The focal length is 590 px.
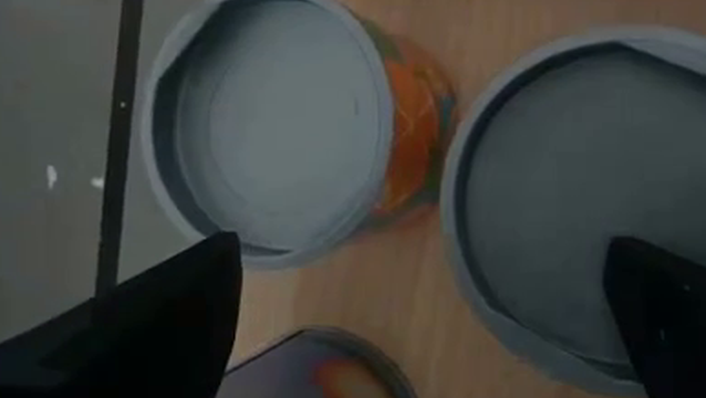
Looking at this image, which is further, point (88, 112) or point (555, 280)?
point (88, 112)

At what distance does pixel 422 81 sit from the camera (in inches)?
5.33

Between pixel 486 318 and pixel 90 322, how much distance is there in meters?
0.06

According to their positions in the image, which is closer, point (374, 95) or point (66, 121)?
point (374, 95)

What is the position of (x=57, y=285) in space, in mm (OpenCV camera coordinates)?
(-822, 239, 1704)

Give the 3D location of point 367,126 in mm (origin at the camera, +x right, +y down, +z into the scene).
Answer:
(3, -14, 114)

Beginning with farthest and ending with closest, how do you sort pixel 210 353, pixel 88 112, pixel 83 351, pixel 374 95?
pixel 88 112 → pixel 374 95 → pixel 210 353 → pixel 83 351

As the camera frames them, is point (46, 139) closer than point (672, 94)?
No

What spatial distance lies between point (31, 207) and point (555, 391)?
184.8 centimetres

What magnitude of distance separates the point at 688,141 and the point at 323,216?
68mm

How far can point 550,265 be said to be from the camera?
104 millimetres

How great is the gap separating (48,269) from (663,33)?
187.2 cm

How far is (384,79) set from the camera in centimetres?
11.0

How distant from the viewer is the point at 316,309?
0.607 ft

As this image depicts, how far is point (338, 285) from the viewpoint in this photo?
18.2 centimetres

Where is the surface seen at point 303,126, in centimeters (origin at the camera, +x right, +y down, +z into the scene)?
(-1.0, -1.5, 12.2)

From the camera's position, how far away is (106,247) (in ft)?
5.30

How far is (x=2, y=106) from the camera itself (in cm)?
176.2

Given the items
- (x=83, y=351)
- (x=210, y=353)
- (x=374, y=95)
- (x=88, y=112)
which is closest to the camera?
(x=83, y=351)

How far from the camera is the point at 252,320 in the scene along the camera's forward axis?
0.20m

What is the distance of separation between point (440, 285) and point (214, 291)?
91 millimetres

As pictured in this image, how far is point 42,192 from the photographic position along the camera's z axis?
1.71 meters

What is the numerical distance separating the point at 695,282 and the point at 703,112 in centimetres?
2.8
